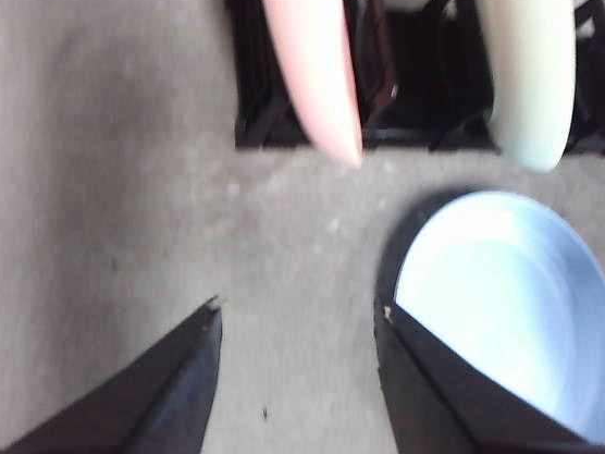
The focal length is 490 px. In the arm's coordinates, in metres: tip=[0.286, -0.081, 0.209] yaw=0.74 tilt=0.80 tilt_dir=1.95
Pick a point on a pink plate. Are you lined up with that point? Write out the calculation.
Pink plate: pixel (308, 40)
Going straight down, the gripper lands at: (191, 357)
Error right in the image ≈ 0.023 m
Error up in the image ≈ 0.127 m
Image right, in the arm's axes = (cos(yaw), sin(yaw)) = (cos(0.74), sin(0.74)) = (0.738, 0.674)
Image up, in the arm's axes = (-sin(yaw), cos(yaw)) = (-0.674, 0.738)
Move = error right × image right + error up × image up = 0.023 × (0.738, 0.674) + 0.127 × (-0.674, 0.738) = (-0.069, 0.109) m
New position = tip + move = (0.286, -0.081) + (-0.069, 0.109) = (0.217, 0.028) m
Distance to move = √((-0.069)² + 0.109²) = 0.129 m
Lined up (within 0.02 m)? 0.129 ≥ 0.02, so no
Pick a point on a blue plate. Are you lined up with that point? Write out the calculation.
Blue plate: pixel (509, 307)
Going straight down, the gripper lands at: (191, 357)
Error right in the image ≈ 0.237 m
Error up in the image ≈ 0.039 m
Image right, in the arm's axes = (cos(yaw), sin(yaw)) = (cos(0.74), sin(0.74)) = (0.738, 0.674)
Image up, in the arm's axes = (-sin(yaw), cos(yaw)) = (-0.674, 0.738)
Move = error right × image right + error up × image up = 0.237 × (0.738, 0.674) + 0.039 × (-0.674, 0.738) = (0.149, 0.189) m
New position = tip + move = (0.286, -0.081) + (0.149, 0.189) = (0.435, 0.108) m
Distance to move = √(0.149² + 0.189²) = 0.241 m
Lined up (within 0.02 m)? 0.241 ≥ 0.02, so no
